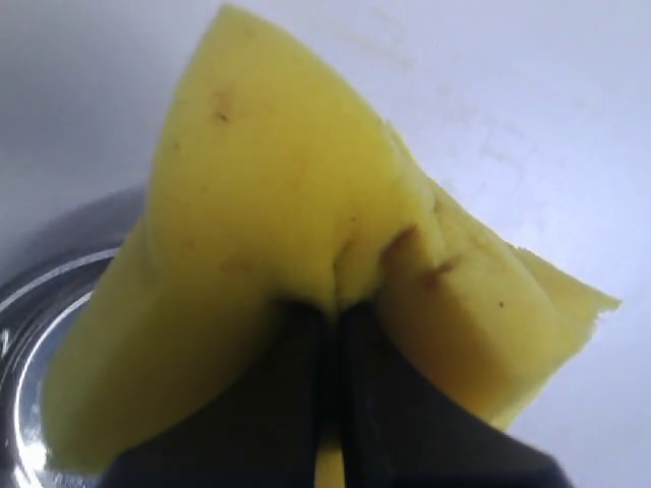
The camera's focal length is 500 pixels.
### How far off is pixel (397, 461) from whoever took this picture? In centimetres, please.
Somewhere near 5.5cm.

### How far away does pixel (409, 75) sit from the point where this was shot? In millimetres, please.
The depth is 266mm.

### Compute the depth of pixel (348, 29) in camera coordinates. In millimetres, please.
258mm from the camera.

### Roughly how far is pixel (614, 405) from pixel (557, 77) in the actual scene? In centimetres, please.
My estimate is 20.7cm.

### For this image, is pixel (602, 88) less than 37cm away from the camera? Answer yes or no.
Yes.

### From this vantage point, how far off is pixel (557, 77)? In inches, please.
Looks like 11.0in.

